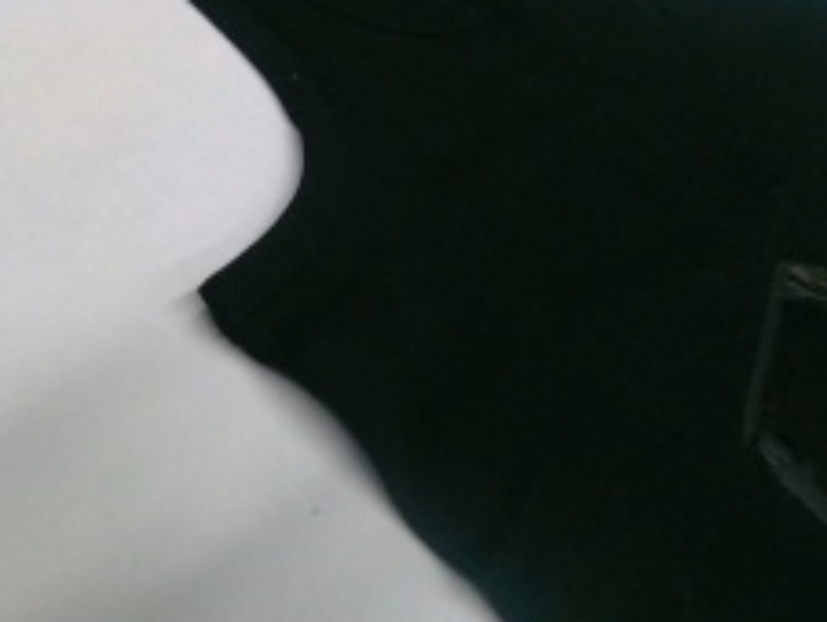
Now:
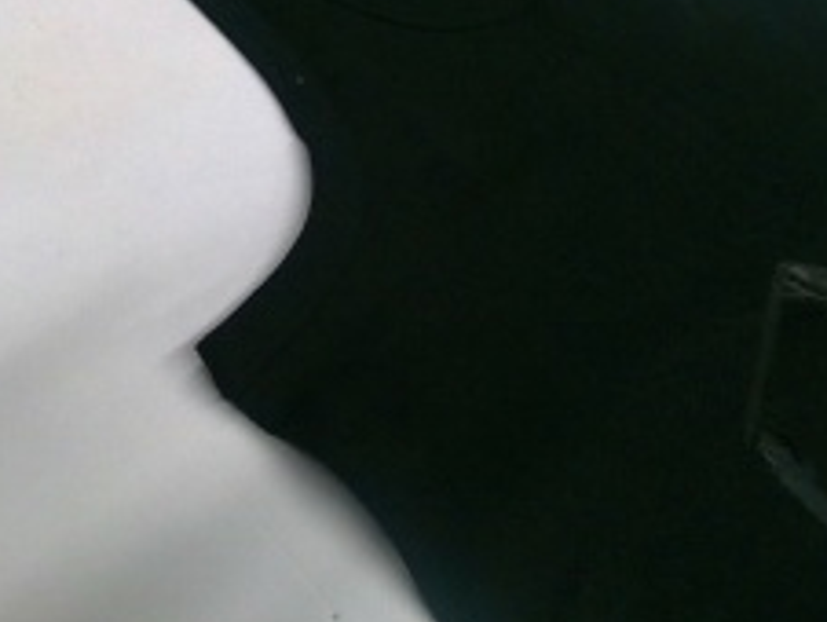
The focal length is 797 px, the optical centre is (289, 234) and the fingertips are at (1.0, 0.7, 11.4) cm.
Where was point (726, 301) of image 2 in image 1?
[674, 262]
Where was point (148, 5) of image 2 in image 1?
[161, 14]
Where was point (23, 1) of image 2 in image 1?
[53, 12]
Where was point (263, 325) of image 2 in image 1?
[256, 275]
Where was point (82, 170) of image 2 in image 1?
[100, 151]
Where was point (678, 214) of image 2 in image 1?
[634, 189]
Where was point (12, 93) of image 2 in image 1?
[41, 88]
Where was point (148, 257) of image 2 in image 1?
[157, 221]
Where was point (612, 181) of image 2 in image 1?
[575, 161]
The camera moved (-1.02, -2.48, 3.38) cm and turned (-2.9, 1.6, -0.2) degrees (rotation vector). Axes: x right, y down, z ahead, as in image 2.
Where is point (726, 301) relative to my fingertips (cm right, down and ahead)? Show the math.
In image 1: (674, 262)
Lens distortion: small
Corrected for the turn = (674, 262) rotated by (2.9, -1.6, 0.2) degrees = (647, 223)
Shift in x = 647 - 726 = -79 px
Pixels from centre = 647 - 289 = 358 px
Depth = (focal length * move right - pixels from centre * move ahead) / shift = (797 * (-1.02) - 358 * 3.38) / (-79) = (-812.94 - 1210.04) / (-79) = -2022.98 / (-79) = 25.6 cm
Right of the camera ≈ 14.2 cm
Down from the camera ≈ 2.2 cm
From the fingertips = (right, down, depth) - fingertips = (14.2, 2.2, 25.6) - (1.0, 0.7, 11.4) = (13.2, 1.5, 14.2) cm
Is that point where the fingertips would close? no
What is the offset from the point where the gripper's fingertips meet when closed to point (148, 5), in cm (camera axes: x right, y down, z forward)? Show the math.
In image 1: (161, 14)
Lens distortion: small
Corrected for the turn = (161, 14) rotated by (2.9, -1.6, 0.2) degrees = (137, -32)
Shift in y = -32 - 5 = -37 px
Pixels from centre = -32 - 234 = -266 px
Depth = (focal length * move down - pixels from centre * move ahead) / shift = (797 * (-2.48) - (-266) * 3.38) / (-37) = (-1976.56 - (-899.08)) / (-37) = -1077.48 / (-37) = 29.1 cm
Right of the camera = (x - centre x) * depth / focal length = (148 - 289) * 29.1 / 797 = -5.1 cm
Down from the camera = (y - centre y) * depth / focal length = (5 - 234) * 29.1 / 797 = -8.4 cm
From the fingertips = (right, down, depth) - fingertips = (-5.1, -8.4, 29.1) - (1.0, 0.7, 11.4) = (-6.1, -9.1, 17.7) cm
Is that point where the fingertips would close? no
